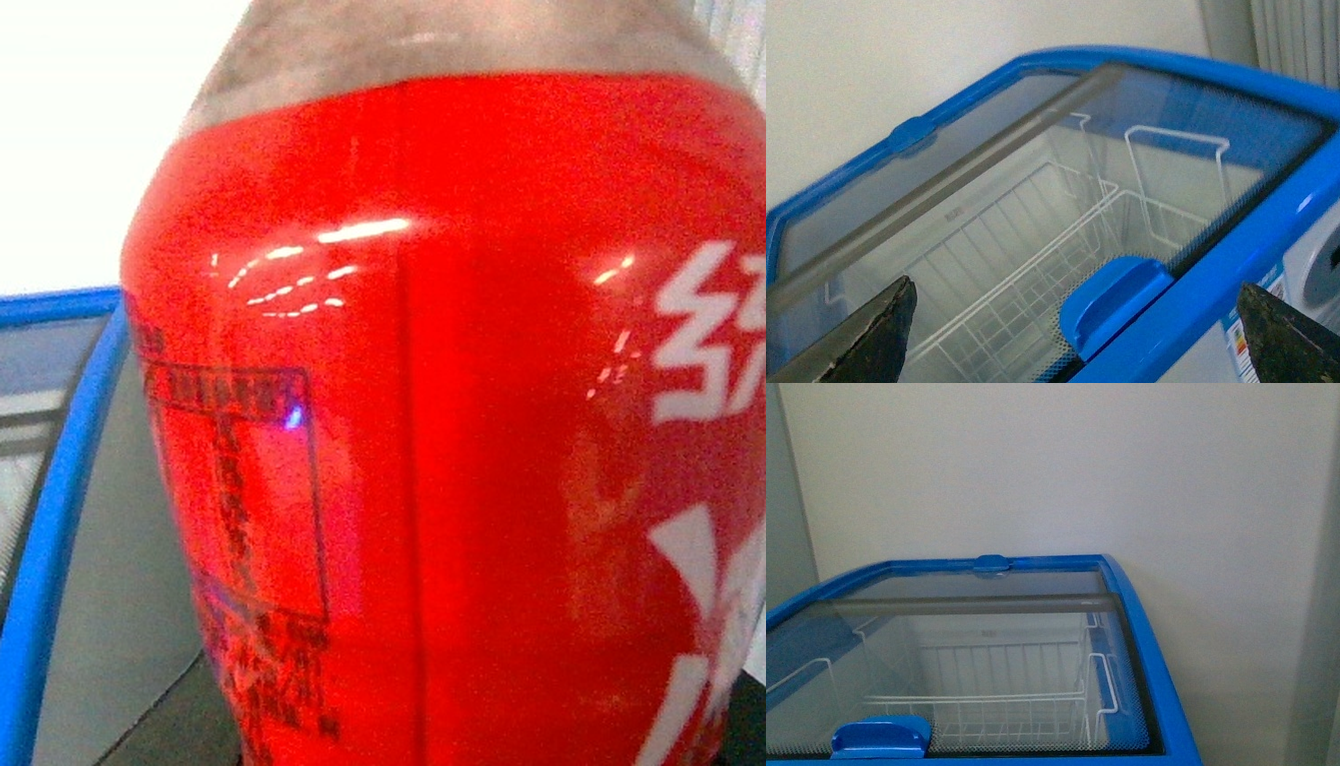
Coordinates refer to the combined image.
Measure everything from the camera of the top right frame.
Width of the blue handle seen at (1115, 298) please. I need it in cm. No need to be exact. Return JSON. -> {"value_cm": 4}
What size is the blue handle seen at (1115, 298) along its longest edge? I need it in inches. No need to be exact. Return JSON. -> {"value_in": 3}
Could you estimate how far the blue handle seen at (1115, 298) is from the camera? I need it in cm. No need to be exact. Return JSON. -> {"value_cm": 25}
